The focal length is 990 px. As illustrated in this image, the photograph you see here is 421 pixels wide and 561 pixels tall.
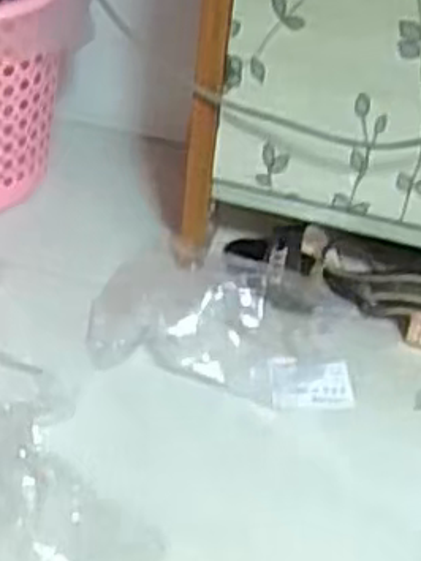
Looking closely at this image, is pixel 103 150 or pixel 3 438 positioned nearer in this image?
pixel 3 438

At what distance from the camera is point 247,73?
798mm

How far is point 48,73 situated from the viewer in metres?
0.902

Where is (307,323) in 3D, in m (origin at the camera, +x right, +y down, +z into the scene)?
(0.086, 0.038, 0.880)

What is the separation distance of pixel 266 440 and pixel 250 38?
0.325 m

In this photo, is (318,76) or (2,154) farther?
(2,154)

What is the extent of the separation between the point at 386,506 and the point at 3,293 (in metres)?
0.381

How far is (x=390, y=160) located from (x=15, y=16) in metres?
0.332

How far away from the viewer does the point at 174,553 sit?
0.751 metres

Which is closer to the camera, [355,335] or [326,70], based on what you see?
[326,70]

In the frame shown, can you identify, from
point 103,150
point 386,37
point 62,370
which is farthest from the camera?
point 103,150

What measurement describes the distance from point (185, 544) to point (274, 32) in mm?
403

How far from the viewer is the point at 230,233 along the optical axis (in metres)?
0.970

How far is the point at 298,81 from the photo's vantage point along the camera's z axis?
0.793 m

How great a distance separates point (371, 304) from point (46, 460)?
329 millimetres

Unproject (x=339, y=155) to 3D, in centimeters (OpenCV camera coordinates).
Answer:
(10.6, -10.3, 82.1)

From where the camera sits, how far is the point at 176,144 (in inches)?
43.04

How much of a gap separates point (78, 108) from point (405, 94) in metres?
0.444

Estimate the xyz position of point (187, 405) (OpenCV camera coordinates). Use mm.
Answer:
(-20, 105, 827)

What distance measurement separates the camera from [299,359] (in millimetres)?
876

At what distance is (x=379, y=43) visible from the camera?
0.757 metres

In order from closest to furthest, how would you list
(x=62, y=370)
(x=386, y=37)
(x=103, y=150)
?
(x=386, y=37), (x=62, y=370), (x=103, y=150)

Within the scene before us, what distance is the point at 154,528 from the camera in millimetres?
753
